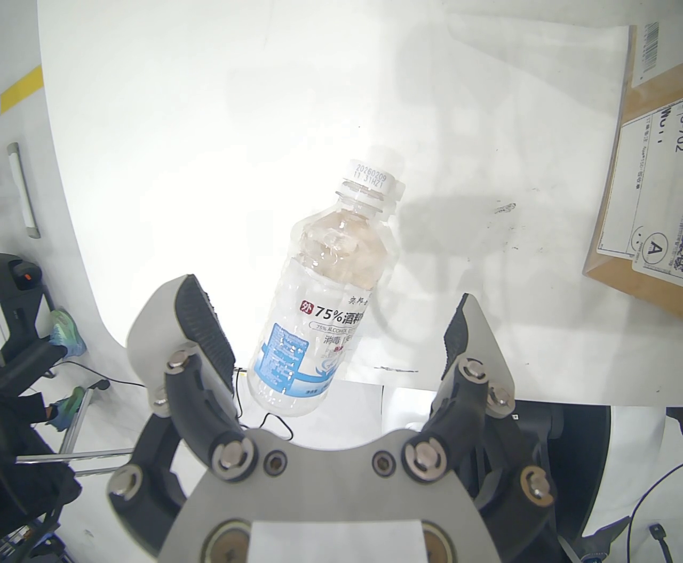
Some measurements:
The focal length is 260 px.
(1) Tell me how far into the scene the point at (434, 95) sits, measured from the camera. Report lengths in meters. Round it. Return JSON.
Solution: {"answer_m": 0.16}
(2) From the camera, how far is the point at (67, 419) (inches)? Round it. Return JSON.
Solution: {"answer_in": 49}
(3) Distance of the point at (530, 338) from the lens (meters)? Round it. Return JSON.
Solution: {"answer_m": 0.19}
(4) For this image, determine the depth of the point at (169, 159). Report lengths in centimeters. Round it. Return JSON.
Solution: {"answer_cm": 22}
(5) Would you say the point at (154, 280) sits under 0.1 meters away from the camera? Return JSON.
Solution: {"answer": false}
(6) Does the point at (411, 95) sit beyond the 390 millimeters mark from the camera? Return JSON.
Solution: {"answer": false}
